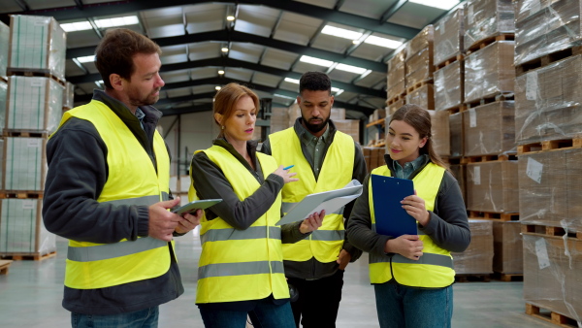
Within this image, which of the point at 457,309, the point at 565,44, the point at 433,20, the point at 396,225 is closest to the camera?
the point at 396,225

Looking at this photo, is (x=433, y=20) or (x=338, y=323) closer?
(x=338, y=323)

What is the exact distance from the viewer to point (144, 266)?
179cm

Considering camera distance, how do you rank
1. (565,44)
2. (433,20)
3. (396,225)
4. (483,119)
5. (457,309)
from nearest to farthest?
(396,225) < (565,44) < (457,309) < (483,119) < (433,20)

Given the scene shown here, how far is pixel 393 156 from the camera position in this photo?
257 centimetres

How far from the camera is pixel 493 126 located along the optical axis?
24.2ft

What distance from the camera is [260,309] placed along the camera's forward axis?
2.17 metres

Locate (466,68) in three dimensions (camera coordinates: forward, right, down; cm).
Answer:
(777, 269, -147)

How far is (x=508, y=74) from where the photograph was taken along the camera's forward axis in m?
7.07

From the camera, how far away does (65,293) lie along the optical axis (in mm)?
1760

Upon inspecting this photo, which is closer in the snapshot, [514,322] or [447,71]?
[514,322]

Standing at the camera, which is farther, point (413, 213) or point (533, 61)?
point (533, 61)

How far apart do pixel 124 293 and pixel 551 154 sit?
472 cm

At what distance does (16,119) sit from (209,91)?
18.9 m

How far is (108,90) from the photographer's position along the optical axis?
1.93m

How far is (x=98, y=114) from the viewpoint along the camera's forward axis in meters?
1.80

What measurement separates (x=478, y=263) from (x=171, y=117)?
87.2ft

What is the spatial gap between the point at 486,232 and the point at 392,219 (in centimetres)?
566

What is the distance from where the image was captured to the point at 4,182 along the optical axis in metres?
9.31

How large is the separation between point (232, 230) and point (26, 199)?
8513 millimetres

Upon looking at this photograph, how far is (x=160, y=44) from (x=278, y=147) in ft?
49.9

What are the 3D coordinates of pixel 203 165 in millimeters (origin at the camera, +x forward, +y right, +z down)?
(2156, -375, 6)

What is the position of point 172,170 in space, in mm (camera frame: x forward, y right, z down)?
(33281, -7834, 416)
